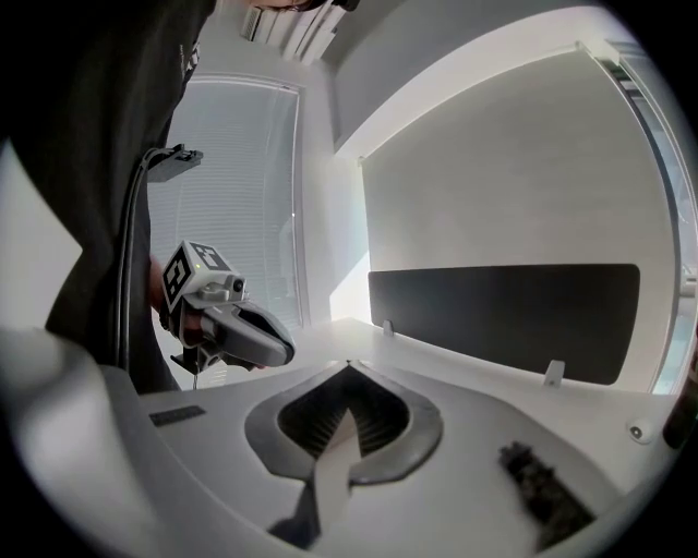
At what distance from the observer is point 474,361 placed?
35.2 centimetres

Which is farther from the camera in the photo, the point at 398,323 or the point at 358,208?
the point at 358,208

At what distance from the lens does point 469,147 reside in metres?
0.442

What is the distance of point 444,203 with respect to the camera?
22.38 inches

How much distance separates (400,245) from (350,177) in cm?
59.0

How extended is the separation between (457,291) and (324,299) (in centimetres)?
65.8

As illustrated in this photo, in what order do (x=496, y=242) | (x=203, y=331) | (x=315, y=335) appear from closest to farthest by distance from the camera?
1. (x=203, y=331)
2. (x=496, y=242)
3. (x=315, y=335)

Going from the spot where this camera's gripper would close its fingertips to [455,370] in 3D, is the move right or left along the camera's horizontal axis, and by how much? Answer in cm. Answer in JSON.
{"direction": "right", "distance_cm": 27.3}

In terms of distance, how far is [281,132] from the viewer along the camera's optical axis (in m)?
0.772

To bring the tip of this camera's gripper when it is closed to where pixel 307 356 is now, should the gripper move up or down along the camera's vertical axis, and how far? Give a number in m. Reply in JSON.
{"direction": "down", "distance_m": 0.217}

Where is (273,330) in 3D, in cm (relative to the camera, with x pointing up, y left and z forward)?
(-6.7, 9.4, 18.2)

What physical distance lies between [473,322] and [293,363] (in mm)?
523

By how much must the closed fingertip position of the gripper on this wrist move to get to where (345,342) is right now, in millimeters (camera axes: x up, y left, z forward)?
(-204, 14, 489)

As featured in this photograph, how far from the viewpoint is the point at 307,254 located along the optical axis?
83.9 centimetres

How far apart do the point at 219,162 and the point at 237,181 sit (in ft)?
0.505

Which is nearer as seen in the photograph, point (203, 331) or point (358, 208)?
point (203, 331)

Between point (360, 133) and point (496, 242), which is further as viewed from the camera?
point (360, 133)

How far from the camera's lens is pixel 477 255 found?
48.8cm

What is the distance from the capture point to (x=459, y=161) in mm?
488

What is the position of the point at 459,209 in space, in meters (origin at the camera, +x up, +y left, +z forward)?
(0.244, -0.405, 0.522)

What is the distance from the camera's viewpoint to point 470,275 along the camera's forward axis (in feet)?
1.160

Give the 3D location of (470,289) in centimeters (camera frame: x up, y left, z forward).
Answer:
(-3.5, -29.8, 35.6)

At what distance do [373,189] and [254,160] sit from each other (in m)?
0.690

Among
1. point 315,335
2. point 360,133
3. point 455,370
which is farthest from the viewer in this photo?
point 360,133

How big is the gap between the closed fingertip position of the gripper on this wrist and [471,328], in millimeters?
413

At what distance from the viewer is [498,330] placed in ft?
0.974

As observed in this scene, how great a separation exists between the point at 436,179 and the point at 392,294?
1.689 feet
